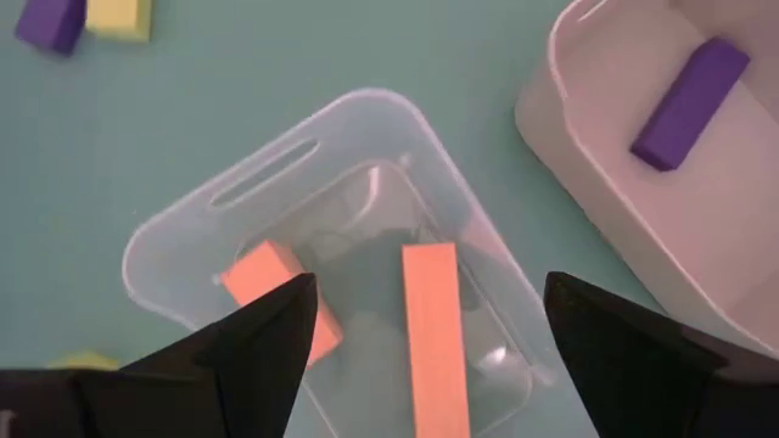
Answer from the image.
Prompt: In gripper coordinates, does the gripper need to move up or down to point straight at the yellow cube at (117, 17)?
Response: The gripper should go up.

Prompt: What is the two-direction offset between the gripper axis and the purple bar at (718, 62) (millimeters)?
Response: It's 178 mm right and 62 mm up.

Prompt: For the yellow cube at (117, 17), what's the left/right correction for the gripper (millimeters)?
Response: Approximately 174 mm left.

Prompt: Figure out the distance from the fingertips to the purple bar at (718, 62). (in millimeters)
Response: About 239 mm.

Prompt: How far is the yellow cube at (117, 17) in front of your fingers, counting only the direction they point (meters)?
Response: Something like 0.165 m.

